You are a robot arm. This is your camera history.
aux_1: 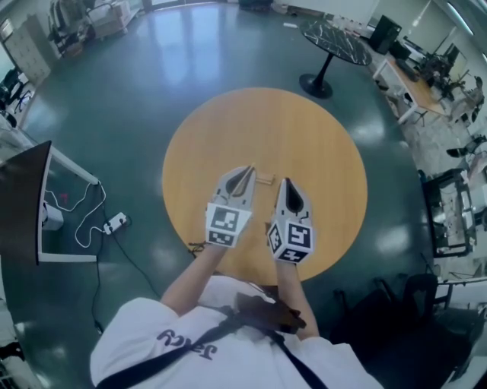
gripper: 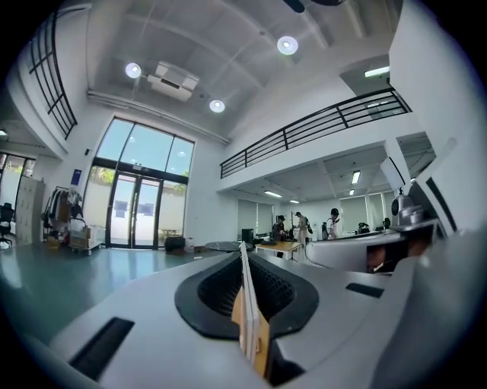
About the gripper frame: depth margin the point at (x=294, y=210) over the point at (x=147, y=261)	4.49 m
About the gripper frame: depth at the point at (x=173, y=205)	3.55 m
